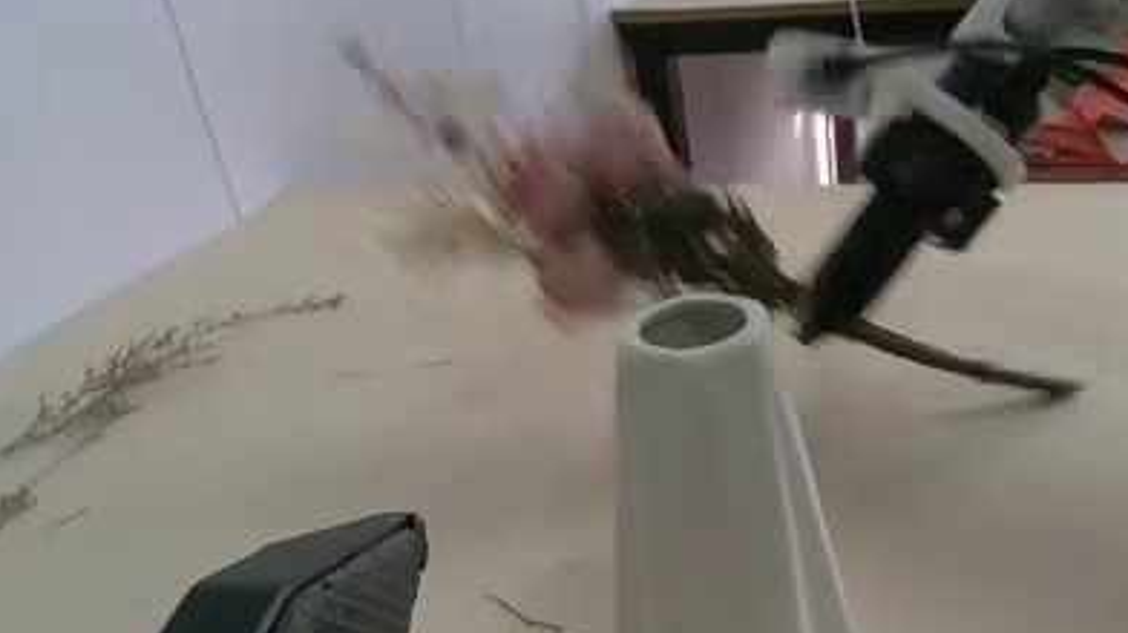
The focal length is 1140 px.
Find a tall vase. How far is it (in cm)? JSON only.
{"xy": [720, 542], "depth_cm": 30.4}
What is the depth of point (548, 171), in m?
0.406
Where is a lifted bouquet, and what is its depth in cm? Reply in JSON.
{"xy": [617, 197], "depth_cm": 40.5}
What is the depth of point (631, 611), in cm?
32.6
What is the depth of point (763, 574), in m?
0.309
